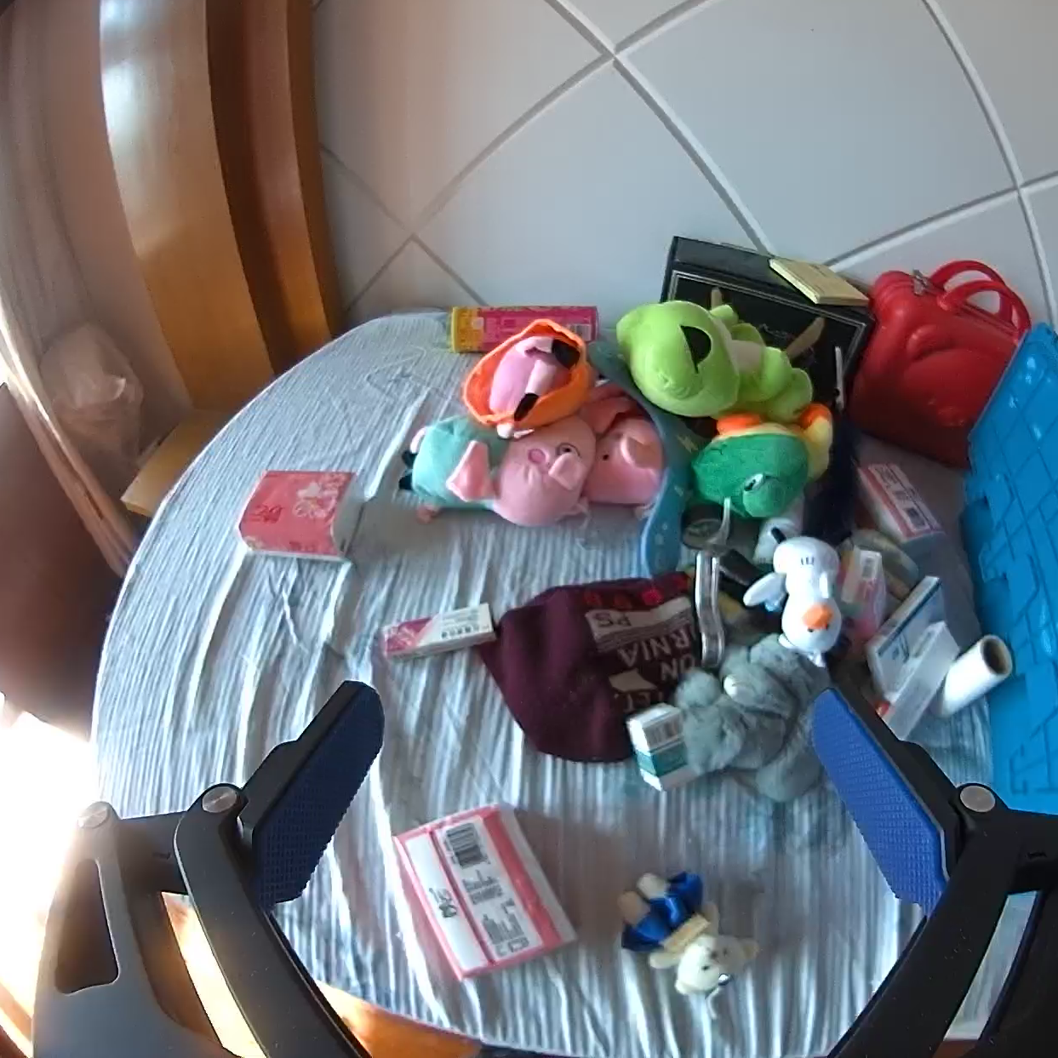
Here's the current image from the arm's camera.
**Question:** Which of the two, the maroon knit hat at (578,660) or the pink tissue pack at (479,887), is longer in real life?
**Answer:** the maroon knit hat

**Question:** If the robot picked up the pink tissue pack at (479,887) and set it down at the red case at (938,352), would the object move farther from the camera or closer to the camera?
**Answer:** farther

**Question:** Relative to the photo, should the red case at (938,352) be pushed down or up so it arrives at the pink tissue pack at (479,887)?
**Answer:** down

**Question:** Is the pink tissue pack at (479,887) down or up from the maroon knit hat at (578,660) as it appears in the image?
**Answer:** down

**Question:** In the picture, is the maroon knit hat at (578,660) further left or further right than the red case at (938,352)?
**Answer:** left

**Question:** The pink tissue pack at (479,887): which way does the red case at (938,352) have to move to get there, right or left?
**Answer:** left

